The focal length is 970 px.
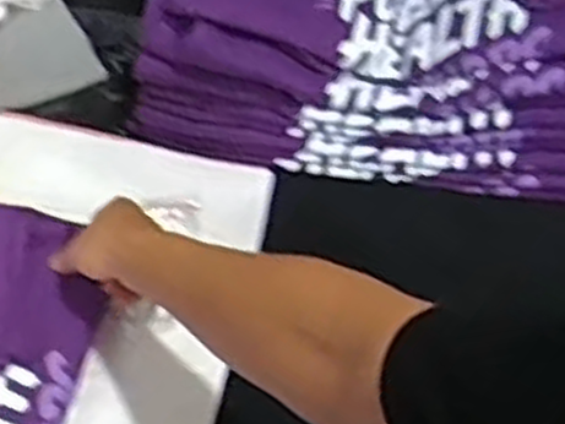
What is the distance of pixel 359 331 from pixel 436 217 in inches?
19.35

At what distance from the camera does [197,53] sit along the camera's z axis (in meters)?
0.900

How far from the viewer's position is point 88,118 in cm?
98.8

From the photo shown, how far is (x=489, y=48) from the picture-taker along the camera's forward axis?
0.928 meters

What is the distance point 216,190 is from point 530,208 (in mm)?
313

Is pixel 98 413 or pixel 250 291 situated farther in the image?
pixel 98 413

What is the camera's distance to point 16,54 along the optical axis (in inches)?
38.72

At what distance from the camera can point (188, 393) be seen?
0.823 m

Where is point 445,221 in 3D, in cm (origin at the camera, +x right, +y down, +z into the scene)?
(16.4, 0.8, 100.5)

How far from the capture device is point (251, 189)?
96.9 centimetres

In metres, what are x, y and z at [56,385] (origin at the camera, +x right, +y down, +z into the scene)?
(-0.185, 0.142, 0.798)

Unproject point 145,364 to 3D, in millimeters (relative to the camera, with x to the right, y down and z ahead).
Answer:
(-118, 131, 842)

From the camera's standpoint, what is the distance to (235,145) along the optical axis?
97.6 centimetres

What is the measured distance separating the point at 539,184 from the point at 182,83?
36.5 centimetres

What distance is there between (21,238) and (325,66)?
1.081 feet

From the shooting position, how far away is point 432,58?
3.107 ft

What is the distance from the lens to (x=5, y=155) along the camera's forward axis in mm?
950

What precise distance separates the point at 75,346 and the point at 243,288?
0.897 feet

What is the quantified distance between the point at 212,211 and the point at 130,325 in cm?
14.0
